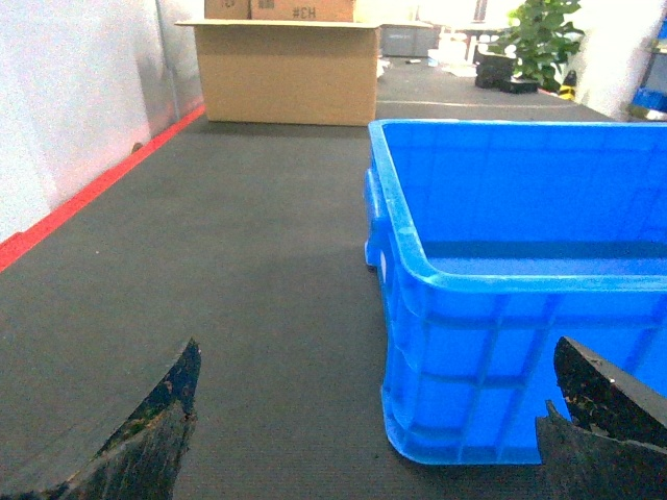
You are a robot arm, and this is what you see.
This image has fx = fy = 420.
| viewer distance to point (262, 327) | 17 inches |
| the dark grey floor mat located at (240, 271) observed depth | 20 inches |
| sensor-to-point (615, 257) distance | 21 inches |
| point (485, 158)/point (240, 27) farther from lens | point (240, 27) |
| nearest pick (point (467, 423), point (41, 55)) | point (467, 423) |
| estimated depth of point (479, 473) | 12 inches |
